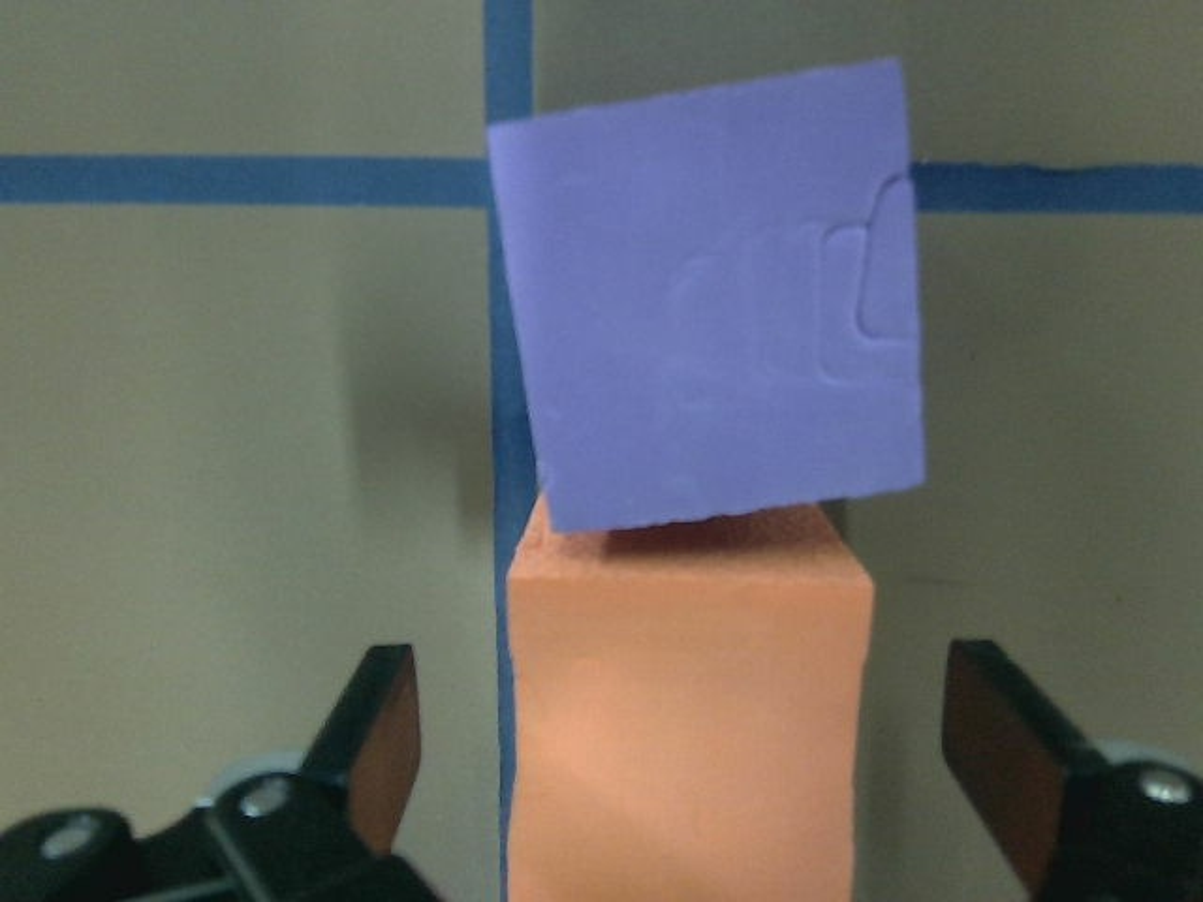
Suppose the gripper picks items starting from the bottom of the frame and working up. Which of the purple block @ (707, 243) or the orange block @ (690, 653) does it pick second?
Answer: the purple block
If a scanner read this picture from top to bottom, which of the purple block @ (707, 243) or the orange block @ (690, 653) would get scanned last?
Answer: the orange block
